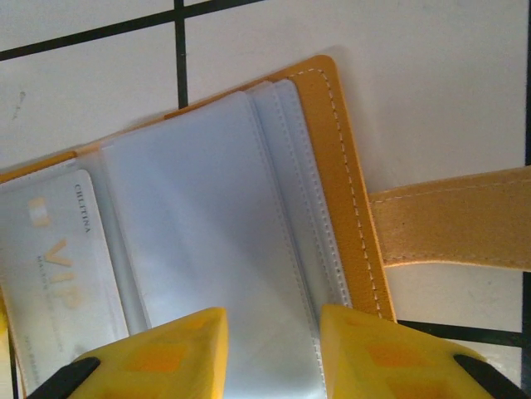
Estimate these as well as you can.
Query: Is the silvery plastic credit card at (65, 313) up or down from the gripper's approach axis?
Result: Down
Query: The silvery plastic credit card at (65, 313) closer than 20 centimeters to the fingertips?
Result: Yes
